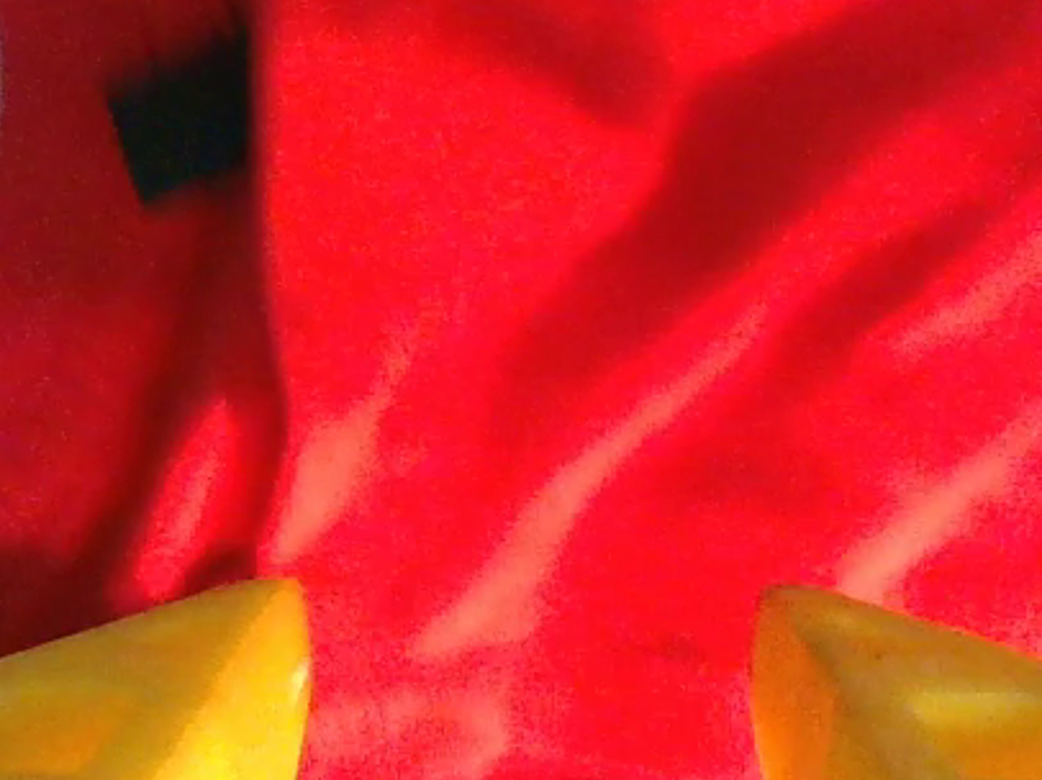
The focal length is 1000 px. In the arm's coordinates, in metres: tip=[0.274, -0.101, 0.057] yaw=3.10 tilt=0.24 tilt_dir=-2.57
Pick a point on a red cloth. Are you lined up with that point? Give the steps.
Red cloth: at (796, 175)
Where the gripper would land: (467, 433)
Error right in the image ≈ 0.043 m
Error up in the image ≈ 0.033 m
Image right, in the arm's axes = (cos(yaw), sin(yaw)) = (cos(3.10), sin(3.10)) = (-0.999, 0.042)
Image up, in the arm's axes = (-sin(yaw), cos(yaw)) = (-0.042, -0.999)
Move = error right * image right + error up * image up = 0.043 * (-0.999, 0.042) + 0.033 * (-0.042, -0.999) = (-0.044, -0.031) m
Target = tip + move = (0.274, -0.101) + (-0.044, -0.031) = (0.230, -0.132) m
Length of the move = sqrt((-0.044)^2 + (-0.031)^2) = 0.054 m
Lined up (within 0.02 m)? 0.054 >= 0.02, so no
